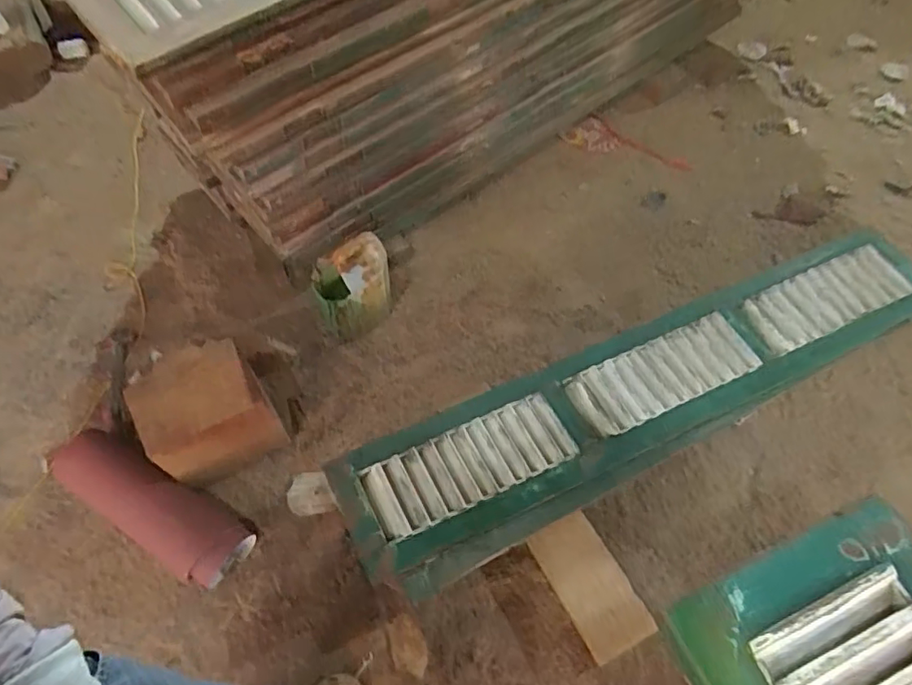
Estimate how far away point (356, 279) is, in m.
1.403
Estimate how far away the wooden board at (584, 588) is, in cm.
127.6
